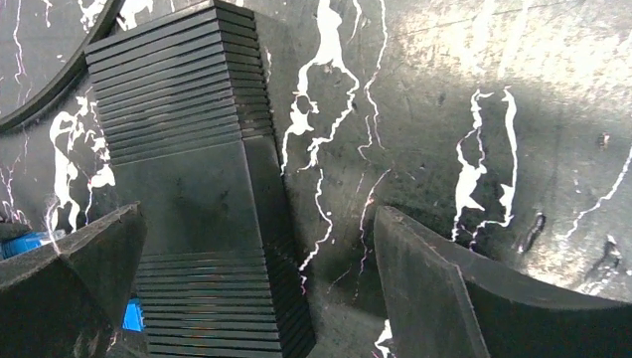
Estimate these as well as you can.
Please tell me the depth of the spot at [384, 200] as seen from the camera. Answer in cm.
16.2 centimeters
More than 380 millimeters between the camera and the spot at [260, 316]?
no
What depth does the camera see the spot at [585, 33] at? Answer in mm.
133 millimeters
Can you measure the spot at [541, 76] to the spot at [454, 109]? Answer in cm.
2.7 centimeters
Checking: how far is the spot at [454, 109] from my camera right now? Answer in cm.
14.9 centimeters
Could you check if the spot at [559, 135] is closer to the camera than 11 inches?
yes
